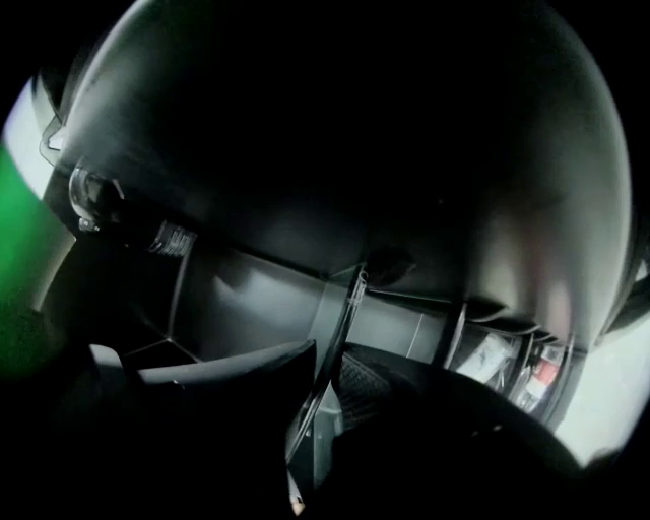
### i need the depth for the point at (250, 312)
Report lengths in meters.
0.293m.

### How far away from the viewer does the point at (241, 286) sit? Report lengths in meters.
About 0.298m from the camera.

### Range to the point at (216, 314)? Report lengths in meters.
It's about 0.287m away.

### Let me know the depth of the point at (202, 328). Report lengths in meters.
Close to 0.283m.

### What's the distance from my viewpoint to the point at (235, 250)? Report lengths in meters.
Close to 0.298m.

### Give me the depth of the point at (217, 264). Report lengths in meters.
The camera is 0.300m from the point at (217, 264).

